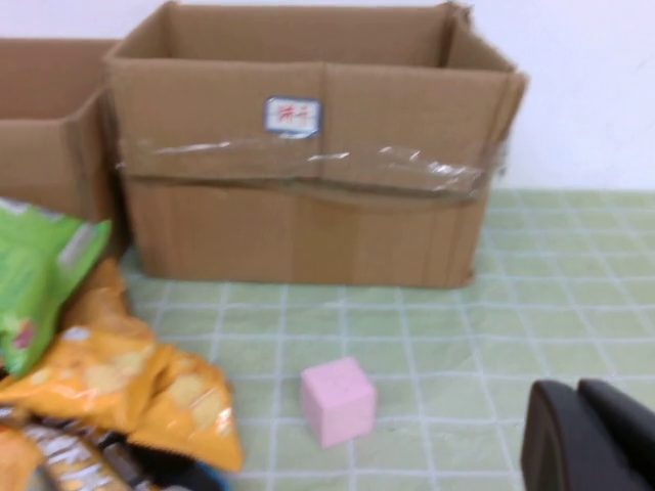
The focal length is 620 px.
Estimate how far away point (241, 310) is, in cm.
48.1
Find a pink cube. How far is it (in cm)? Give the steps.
Position in the image: (339, 401)
Edges: (325, 363), (352, 437)
Size in pixels = sqrt((352 - 325)^2 + (437 - 363)^2) = 79 px
Real size: about 4.8 cm
Distance from the camera = focal length * real size / size in pixels = 620 * 4.8 / 79 = 37.7 cm
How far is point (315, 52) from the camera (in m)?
0.591
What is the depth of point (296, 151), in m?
0.448
